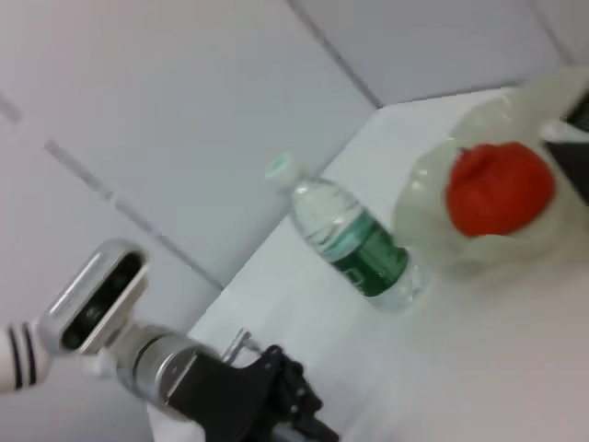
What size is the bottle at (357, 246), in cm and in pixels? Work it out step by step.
True size ≈ 17.9 cm
Edges: (272, 161), (411, 300)
Apparent size = √((411 − 272)² + (300 − 161)²) = 197 px
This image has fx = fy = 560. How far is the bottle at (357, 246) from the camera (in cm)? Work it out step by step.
Distance from the camera = focal length × true size / apparent size = 560 × 17.9 / 197 = 50.9 cm
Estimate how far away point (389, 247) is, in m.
0.494
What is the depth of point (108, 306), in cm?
43.6
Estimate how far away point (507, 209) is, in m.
0.455
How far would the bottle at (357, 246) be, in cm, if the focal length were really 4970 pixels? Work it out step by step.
Distance from the camera = focal length × true size / apparent size = 4970 × 17.9 / 197 = 451.6 cm
